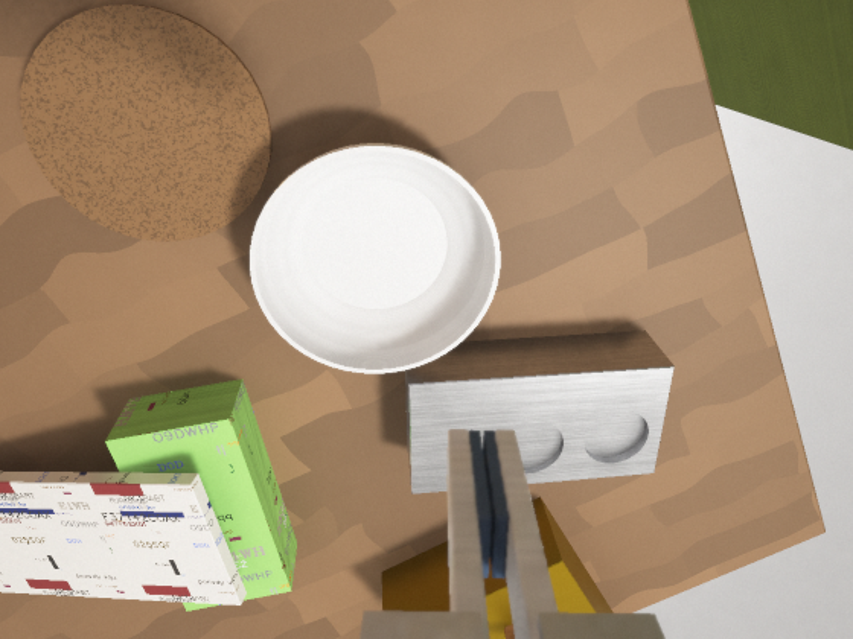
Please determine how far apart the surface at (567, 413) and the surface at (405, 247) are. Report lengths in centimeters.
11
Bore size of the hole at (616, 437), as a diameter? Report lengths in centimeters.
3
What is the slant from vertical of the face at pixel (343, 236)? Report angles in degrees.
90
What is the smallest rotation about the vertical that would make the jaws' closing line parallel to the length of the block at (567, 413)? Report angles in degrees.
1
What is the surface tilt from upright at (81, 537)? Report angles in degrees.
75
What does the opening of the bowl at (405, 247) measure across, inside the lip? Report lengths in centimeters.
10
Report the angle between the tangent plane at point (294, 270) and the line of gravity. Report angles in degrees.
57
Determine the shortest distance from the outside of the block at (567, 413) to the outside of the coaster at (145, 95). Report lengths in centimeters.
10
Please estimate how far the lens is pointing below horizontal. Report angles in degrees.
60
